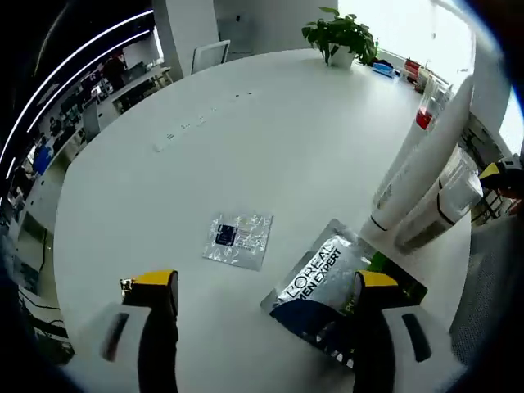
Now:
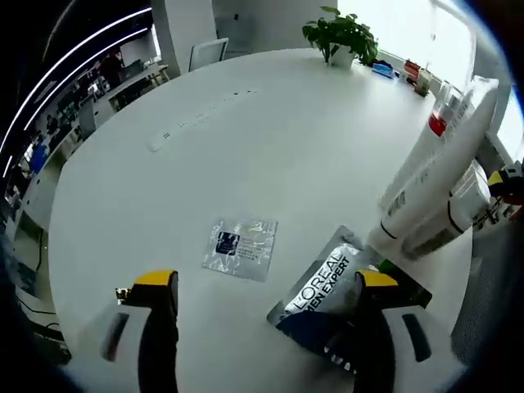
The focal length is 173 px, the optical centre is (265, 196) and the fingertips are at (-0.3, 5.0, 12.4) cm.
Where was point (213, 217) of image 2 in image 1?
[213, 211]
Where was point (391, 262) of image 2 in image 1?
[384, 255]
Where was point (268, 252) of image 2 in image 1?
[264, 243]
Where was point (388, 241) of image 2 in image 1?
[380, 234]
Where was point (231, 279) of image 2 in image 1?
[229, 269]
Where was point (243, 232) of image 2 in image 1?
[240, 224]
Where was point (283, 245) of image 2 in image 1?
[277, 236]
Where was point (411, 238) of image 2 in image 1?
[403, 232]
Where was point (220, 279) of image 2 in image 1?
[219, 269]
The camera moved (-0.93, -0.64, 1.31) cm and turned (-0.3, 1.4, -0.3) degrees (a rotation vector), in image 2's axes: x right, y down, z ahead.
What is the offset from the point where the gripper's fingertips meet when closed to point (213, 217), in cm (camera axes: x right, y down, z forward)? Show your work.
In image 1: (213, 211)
Lens distortion: small
With the camera's turn undone = (213, 211) rotated by (0.3, -1.4, 0.3) degrees = (208, 210)
Parallax in y = 210 − 217 = -7 px, too small to triangulate
Estimated depth ≈ 18.8 cm
Right of the camera ≈ -5.9 cm
Down from the camera ≈ 2.4 cm
From the fingertips = (right, down, depth) − fingertips = (-5.9, 2.4, 18.8) − (-0.3, 5.0, 12.4) = (-5.6, -2.6, 6.4) cm
Would closing now pinch that exact spot? no
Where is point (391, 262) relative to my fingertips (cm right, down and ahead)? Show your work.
In image 1: (384, 255)
Lens distortion: too large to triangulate
Estimated depth ≈ 13.7 cm
Right of the camera ≈ 13.4 cm
Down from the camera ≈ 7.0 cm
From the fingertips = (right, down, depth) − fingertips = (13.4, 7.0, 13.7) − (-0.3, 5.0, 12.4) = (13.7, 2.0, 1.3) cm
Would closing now pinch that exact spot? no
